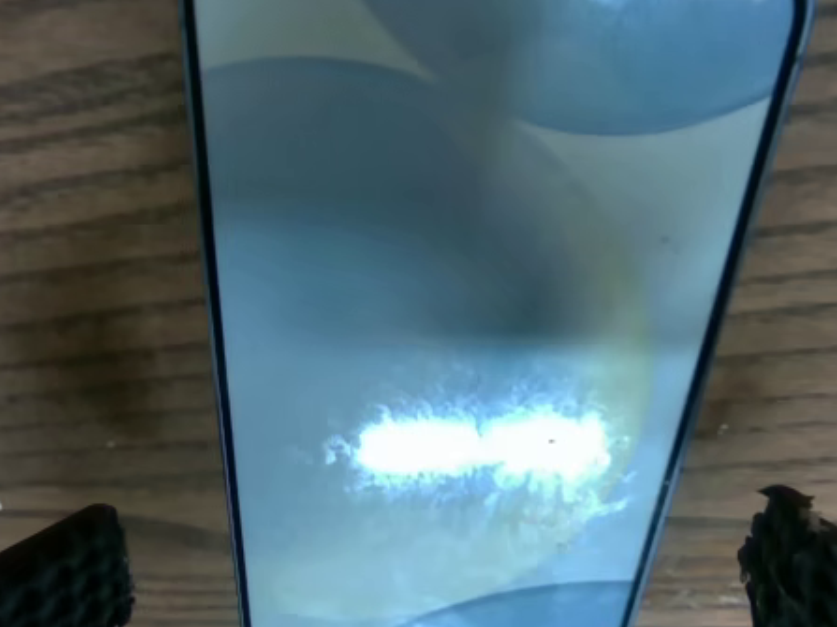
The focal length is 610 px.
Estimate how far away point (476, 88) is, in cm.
7.5
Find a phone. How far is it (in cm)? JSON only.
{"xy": [482, 146], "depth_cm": 7.7}
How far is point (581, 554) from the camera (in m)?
0.107
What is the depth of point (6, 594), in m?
0.065
